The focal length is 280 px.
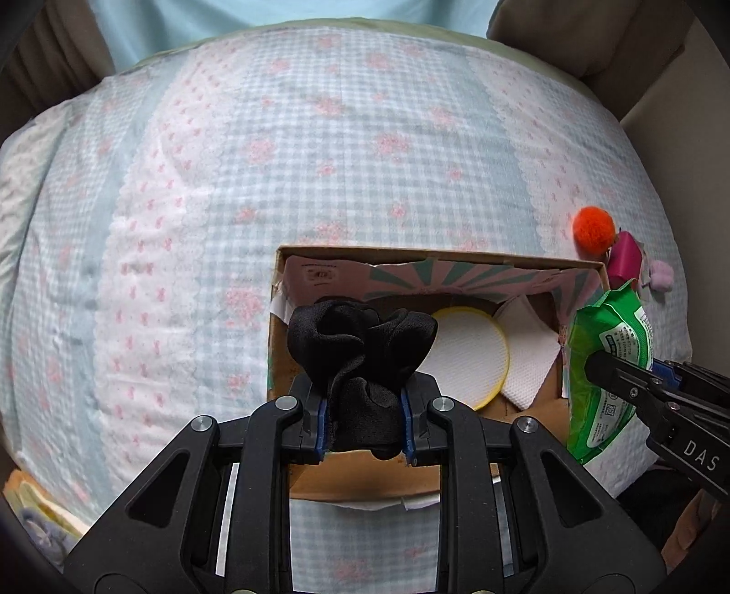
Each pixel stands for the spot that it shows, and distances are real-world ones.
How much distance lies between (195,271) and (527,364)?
41.3cm

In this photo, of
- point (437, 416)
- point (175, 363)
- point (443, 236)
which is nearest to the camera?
point (437, 416)

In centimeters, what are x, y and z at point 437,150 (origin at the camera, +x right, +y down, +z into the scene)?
(11.7, -21.1, 40.4)

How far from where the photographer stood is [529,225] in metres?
0.378

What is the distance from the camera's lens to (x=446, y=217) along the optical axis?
1.187 feet

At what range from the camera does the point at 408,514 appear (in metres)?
0.232

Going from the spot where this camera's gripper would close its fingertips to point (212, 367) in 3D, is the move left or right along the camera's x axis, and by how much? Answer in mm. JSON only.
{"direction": "left", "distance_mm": 169}

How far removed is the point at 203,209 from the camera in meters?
0.329

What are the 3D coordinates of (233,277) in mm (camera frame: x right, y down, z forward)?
(-154, -6, 305)

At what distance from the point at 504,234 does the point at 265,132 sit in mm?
400

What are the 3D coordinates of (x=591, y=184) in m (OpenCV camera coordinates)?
(0.507, -0.218, 0.445)

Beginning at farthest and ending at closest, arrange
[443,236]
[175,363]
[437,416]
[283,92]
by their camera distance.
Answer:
[283,92] > [443,236] > [175,363] > [437,416]

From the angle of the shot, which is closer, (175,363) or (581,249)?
(175,363)

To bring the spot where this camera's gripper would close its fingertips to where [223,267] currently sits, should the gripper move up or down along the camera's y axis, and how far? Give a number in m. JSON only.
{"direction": "up", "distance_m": 0.052}

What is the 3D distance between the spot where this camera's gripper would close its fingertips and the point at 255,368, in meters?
0.194

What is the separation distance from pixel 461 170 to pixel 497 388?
317 millimetres

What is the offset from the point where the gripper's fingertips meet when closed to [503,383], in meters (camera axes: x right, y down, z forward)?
(0.154, 0.076, 0.137)

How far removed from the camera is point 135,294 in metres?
0.280

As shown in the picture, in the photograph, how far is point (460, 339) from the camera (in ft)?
0.902

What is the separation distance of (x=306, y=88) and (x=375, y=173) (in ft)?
0.833

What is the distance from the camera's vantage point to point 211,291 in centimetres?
29.6

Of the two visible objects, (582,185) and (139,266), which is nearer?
(139,266)

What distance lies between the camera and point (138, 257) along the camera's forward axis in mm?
297

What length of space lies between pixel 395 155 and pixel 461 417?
392 millimetres

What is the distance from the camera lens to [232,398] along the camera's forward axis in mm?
260

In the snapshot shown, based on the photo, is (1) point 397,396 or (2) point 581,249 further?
(2) point 581,249

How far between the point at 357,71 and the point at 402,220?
377mm
